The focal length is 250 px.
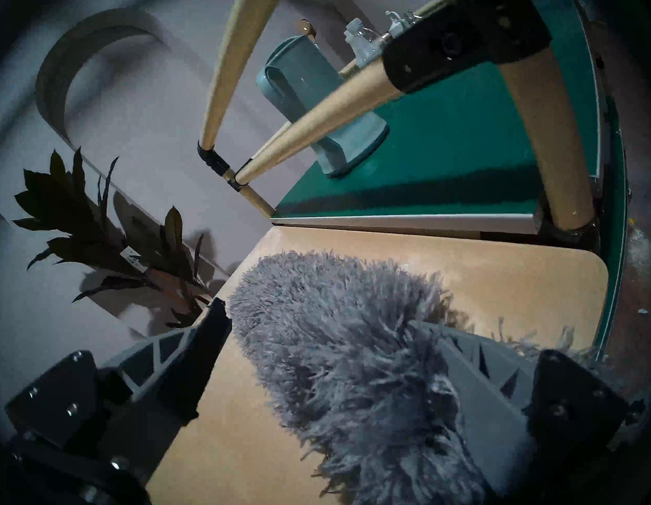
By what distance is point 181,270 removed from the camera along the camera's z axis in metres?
1.146

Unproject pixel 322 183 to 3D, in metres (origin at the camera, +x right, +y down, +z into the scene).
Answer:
(-0.005, -0.131, 0.480)

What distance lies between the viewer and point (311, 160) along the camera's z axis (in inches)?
61.12

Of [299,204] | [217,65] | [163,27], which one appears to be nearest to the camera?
[217,65]

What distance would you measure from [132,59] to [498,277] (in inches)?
75.78

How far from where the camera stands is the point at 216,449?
227 millimetres

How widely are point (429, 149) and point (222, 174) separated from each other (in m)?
0.443

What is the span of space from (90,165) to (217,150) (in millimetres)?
677

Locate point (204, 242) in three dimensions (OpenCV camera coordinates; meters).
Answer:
(-0.716, -0.057, 1.452)

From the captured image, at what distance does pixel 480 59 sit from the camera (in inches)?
3.77

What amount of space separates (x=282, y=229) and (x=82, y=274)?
1171 mm

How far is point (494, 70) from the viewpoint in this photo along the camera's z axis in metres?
0.301

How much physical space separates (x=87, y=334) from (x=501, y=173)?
1790 mm

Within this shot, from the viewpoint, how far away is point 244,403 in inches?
9.84

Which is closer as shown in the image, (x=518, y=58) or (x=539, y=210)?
(x=518, y=58)

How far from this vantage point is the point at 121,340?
1219mm

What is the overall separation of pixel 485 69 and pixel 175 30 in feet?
5.220

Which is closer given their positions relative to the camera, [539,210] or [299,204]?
[539,210]

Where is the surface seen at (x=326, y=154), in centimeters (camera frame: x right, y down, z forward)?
(0.3, -16.6, 42.3)

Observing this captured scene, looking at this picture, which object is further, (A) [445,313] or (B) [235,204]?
(B) [235,204]

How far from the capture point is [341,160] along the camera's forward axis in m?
0.415

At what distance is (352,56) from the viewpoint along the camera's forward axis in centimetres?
183.9

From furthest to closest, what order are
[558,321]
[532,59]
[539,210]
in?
[539,210] > [558,321] > [532,59]
